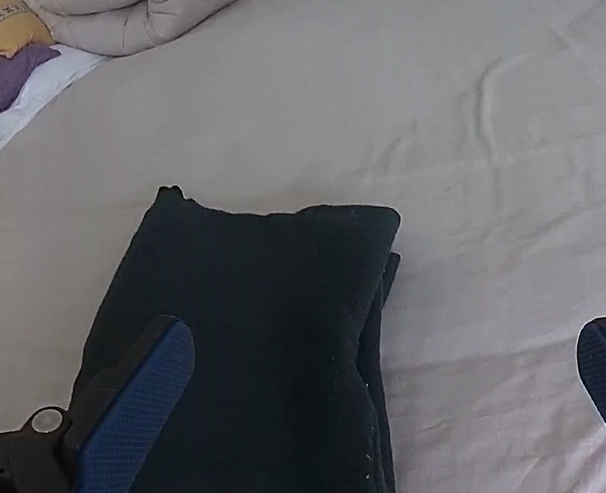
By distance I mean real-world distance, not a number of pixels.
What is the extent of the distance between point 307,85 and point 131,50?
28.64 inches

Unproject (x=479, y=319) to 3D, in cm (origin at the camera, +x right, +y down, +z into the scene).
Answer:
(9.7, 4.3, 24.7)

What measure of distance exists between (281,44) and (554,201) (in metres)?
0.566

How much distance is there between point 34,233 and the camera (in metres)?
0.492

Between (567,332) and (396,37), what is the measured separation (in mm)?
511

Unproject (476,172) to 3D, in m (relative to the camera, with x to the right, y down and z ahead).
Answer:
(0.132, -0.056, 0.334)

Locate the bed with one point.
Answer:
[550,123]

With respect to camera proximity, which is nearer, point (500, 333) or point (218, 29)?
point (500, 333)

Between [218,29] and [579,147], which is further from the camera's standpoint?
[218,29]

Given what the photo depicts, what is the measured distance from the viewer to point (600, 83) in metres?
0.372

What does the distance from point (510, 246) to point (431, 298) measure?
0.061 metres

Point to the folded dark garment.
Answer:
(265,349)

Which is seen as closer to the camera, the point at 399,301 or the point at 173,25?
the point at 399,301

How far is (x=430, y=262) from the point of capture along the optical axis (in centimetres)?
28.9

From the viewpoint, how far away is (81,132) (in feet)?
2.279

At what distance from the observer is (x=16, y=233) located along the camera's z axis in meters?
0.509

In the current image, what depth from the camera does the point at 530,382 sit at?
21.0cm

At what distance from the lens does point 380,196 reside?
0.348 meters

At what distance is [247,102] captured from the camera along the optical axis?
22.15 inches
